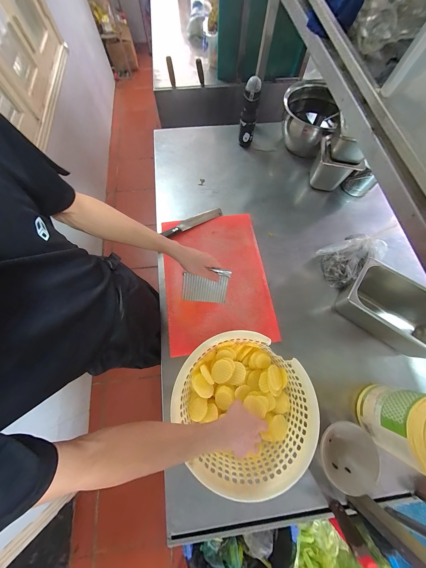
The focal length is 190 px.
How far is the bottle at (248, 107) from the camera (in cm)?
84.2
